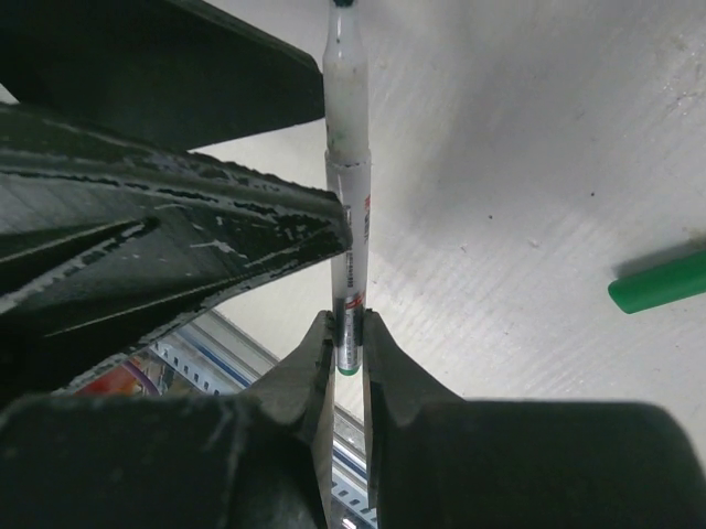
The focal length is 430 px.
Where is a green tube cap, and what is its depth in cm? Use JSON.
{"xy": [677, 280], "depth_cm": 12.9}
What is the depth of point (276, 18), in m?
0.152
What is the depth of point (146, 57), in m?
0.101
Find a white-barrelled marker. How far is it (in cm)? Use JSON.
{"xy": [344, 55], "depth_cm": 7.3}
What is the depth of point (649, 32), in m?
0.107
